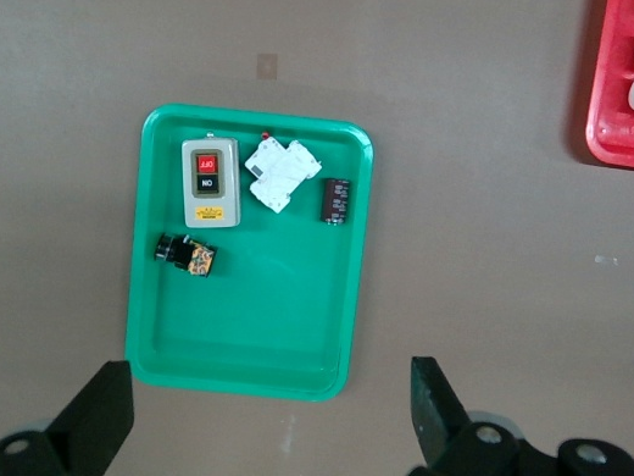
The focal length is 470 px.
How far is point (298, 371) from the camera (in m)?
0.581
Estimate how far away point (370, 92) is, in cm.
55.2
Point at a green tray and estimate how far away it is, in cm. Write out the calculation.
Position in the image: (263, 326)
Edges: (234, 391), (260, 112)
Apparent size = √((260 - 234)² + (391 - 112)²) = 280 px
Physical size ≈ 33.0 cm
Depth = focal length × physical size / apparent size = 470 × 33.0 / 280 = 55.4 cm
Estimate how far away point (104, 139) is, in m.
0.557
